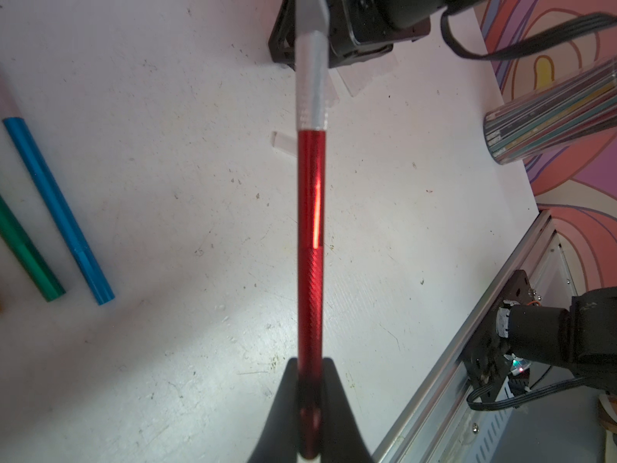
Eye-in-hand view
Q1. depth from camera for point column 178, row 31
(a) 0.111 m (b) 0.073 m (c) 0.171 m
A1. (c)

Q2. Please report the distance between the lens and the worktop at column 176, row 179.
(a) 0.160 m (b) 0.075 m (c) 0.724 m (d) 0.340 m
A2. (a)

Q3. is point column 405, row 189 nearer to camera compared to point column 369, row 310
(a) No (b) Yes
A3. (a)

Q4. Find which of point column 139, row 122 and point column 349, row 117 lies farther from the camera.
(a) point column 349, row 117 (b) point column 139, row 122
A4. (a)

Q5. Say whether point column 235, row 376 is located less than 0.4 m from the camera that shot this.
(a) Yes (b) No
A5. (a)

